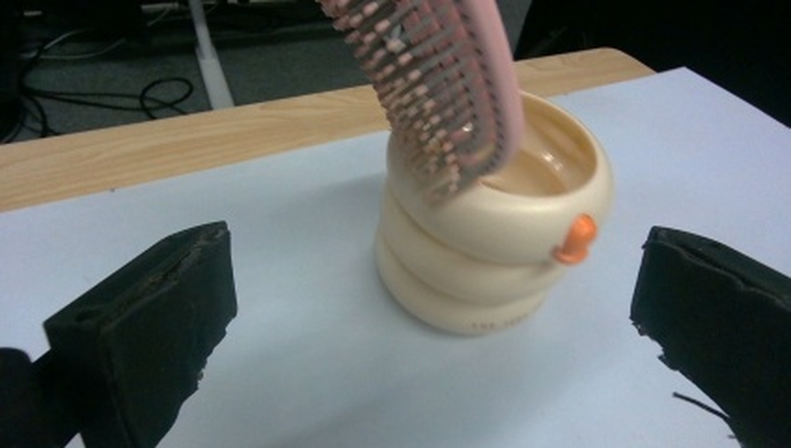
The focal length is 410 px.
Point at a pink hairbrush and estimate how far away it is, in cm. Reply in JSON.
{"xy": [430, 43], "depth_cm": 10.5}
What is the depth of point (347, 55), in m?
1.64
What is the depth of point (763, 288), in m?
0.06
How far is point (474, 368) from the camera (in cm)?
20.8
